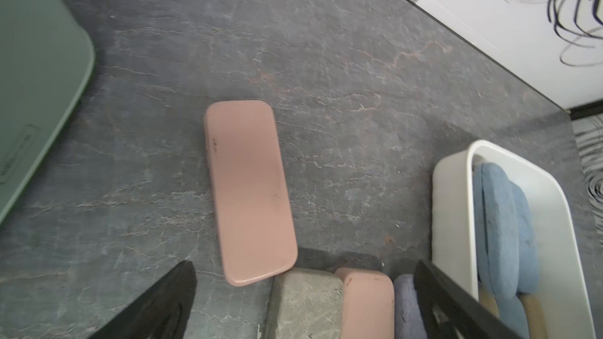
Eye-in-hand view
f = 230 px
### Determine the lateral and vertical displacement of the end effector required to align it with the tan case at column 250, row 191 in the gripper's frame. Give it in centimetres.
Left by 5.3 centimetres, down by 5.3 centimetres.

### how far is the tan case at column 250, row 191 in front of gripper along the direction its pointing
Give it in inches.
4.5 inches.

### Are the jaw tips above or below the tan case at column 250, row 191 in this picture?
Below.

